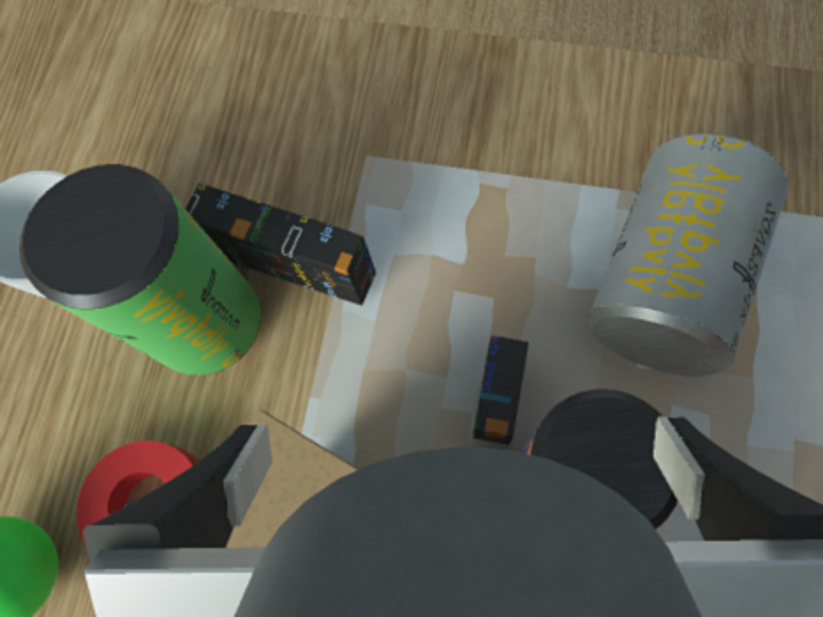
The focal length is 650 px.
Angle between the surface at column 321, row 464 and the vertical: 90°
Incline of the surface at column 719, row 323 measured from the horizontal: 31°
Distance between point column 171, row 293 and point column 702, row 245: 242mm
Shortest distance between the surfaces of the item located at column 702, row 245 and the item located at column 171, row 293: 184mm
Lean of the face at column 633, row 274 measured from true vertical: 45°
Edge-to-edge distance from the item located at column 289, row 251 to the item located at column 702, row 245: 124mm
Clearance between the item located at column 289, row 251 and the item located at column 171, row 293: 6mm
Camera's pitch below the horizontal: 70°
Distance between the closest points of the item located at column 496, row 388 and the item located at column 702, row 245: 34mm
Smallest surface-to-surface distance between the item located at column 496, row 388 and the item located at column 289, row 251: 79mm
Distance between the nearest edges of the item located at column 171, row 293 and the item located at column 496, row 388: 133mm
